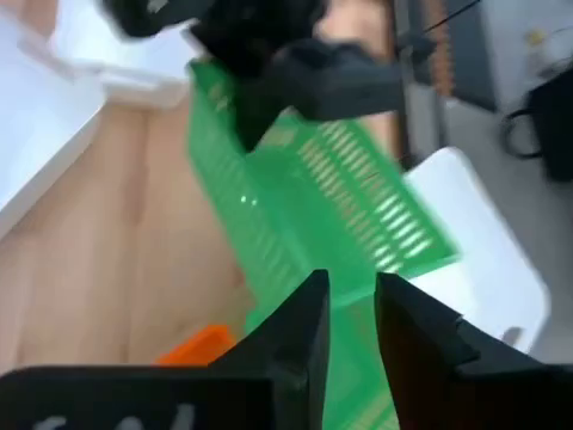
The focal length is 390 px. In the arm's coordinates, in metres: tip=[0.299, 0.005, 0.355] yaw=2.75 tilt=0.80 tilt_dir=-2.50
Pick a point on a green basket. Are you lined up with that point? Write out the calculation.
Green basket: pixel (318, 208)
Where the gripper would land if it went straight down: (171, 324)
Error right in the picture: about 0.068 m
Error up in the picture: about 0.080 m
Picture right, in the arm's axes = (cos(yaw), sin(yaw)) = (cos(2.75), sin(2.75)) = (-0.924, 0.382)
Picture up, in the arm's axes = (-sin(yaw), cos(yaw)) = (-0.382, -0.924)
Move = error right * picture right + error up * picture up = 0.068 * (-0.924, 0.382) + 0.080 * (-0.382, -0.924) = (-0.093, -0.048) m
Target = tip + move = (0.299, 0.005) + (-0.093, -0.048) = (0.206, -0.043) m
Length of the move = sqrt((-0.093)^2 + (-0.048)^2) = 0.105 m
Lined up (within 0.02 m)? 0.105 >= 0.02, so no
